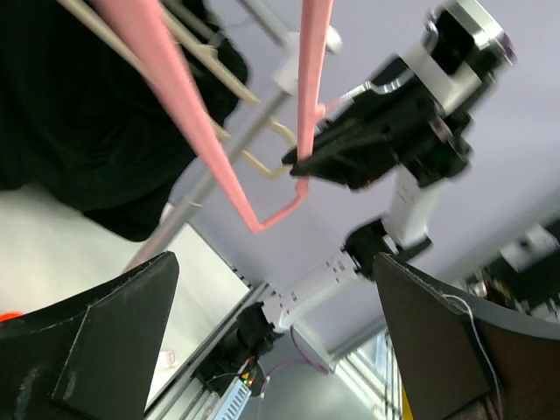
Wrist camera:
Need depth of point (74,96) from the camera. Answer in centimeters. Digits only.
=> 53
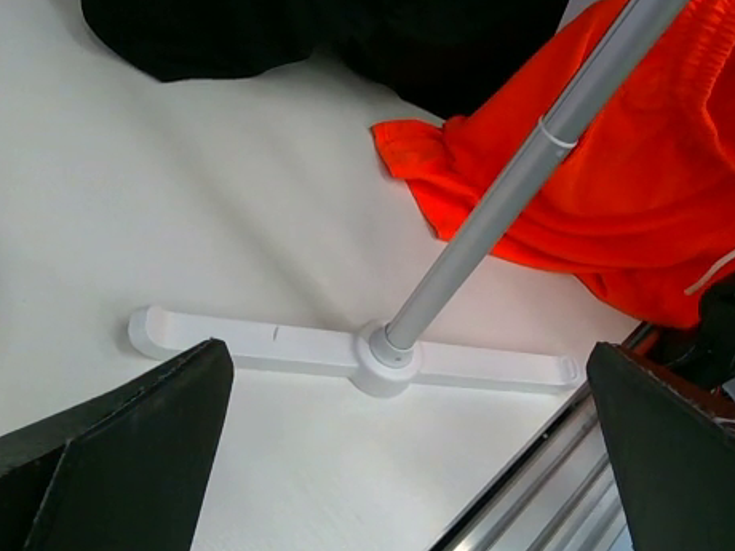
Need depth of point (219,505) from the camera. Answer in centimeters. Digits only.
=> 40
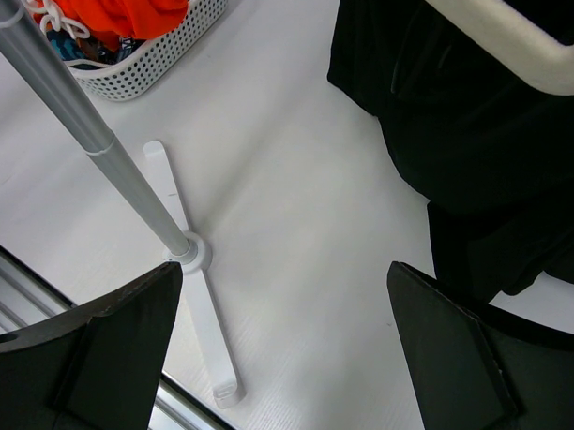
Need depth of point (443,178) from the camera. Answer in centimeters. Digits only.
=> 35
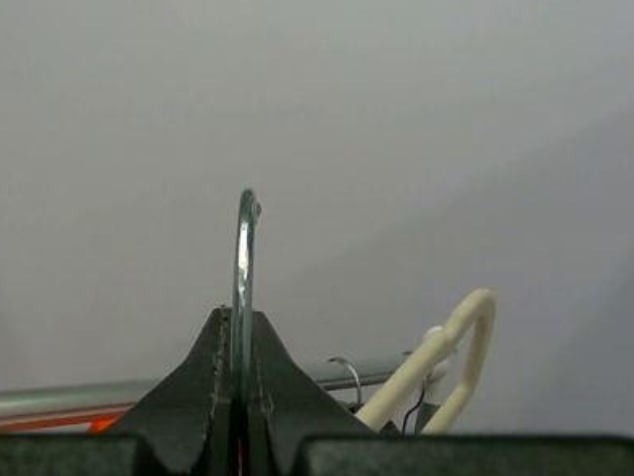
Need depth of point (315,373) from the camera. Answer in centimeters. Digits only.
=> 42
